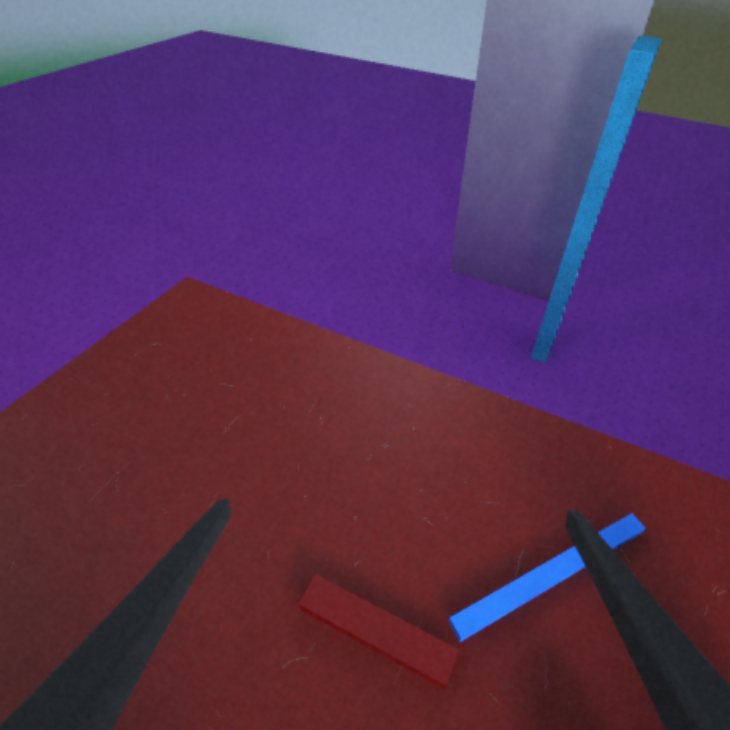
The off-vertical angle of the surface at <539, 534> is 90 degrees.
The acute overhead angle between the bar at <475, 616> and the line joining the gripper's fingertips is 29 degrees.
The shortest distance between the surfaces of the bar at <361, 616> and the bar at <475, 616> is 0.4 inches.
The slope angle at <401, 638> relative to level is 0 degrees.
